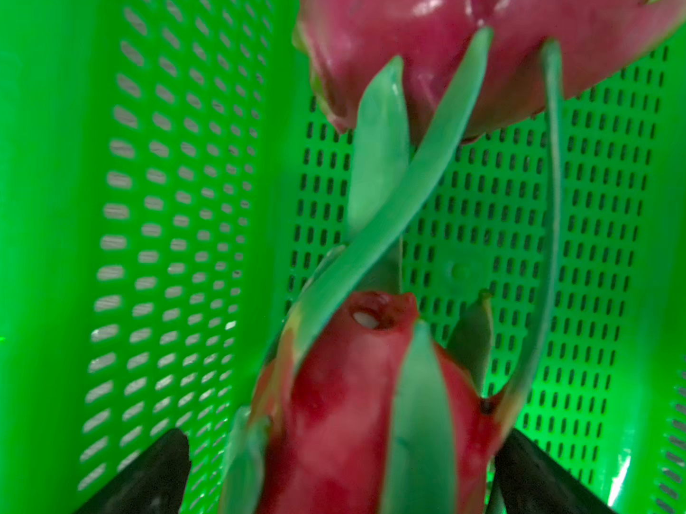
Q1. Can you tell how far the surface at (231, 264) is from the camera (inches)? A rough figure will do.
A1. 5 in

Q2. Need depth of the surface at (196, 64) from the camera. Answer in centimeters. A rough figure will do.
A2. 10 cm

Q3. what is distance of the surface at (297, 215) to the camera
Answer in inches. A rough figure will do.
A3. 6 in

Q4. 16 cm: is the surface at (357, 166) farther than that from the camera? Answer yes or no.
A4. no

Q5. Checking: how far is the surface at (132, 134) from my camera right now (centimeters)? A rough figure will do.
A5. 8 cm

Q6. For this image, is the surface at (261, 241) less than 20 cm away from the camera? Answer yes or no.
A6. yes

